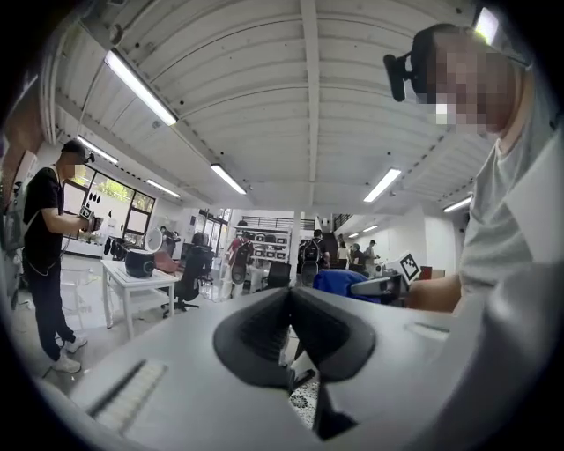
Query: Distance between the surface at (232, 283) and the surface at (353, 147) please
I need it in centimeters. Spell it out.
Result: three hundred thirty-eight centimetres
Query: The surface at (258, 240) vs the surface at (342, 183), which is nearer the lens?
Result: the surface at (342, 183)
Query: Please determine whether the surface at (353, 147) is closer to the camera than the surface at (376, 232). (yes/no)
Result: yes
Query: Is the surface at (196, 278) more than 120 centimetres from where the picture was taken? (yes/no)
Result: yes
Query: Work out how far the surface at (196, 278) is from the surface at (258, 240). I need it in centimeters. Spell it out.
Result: two hundred twenty-five centimetres
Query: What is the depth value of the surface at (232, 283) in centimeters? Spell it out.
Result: two hundred fifty-four centimetres
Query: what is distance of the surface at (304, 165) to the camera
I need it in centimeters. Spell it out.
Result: two hundred forty-five centimetres
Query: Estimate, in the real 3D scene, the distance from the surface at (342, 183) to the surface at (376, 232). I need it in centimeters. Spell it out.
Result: three hundred fifty centimetres
